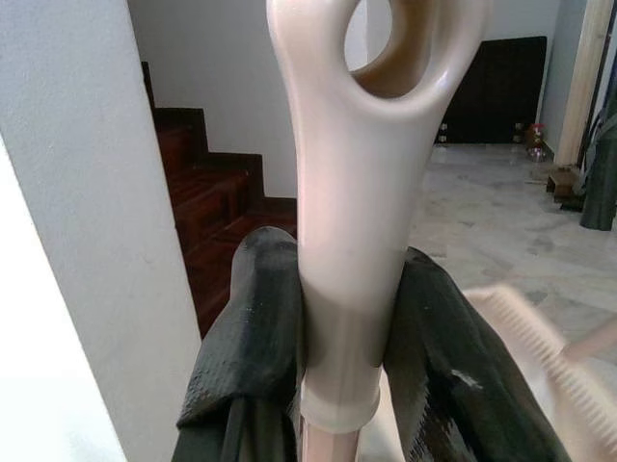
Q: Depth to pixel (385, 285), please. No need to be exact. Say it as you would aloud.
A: Seventy millimetres
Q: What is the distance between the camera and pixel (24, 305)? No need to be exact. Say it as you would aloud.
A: Three hundred seventeen millimetres
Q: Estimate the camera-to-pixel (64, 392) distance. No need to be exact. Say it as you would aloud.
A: Three hundred sixty-eight millimetres
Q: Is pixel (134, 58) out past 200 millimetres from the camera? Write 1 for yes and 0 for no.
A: 1
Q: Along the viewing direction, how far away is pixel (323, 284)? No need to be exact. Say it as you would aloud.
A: Seventy-three millimetres
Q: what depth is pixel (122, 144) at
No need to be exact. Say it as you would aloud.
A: Three hundred fifty-six millimetres
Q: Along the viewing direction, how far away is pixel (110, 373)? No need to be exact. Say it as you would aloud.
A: Three hundred sixty-nine millimetres
